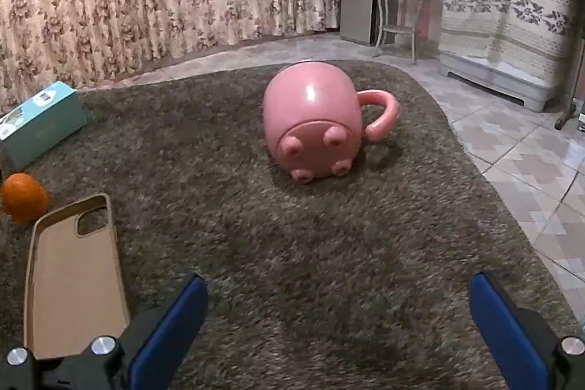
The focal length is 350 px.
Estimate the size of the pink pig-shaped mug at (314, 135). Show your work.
Actual span ≈ 8.8 cm
Endpoints: (293, 179), (346, 74)
Apparent span = √((346 − 293)² + (179 − 74)²) = 118 px
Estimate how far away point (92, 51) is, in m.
1.734
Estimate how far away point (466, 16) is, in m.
1.738
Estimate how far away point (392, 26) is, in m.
2.426
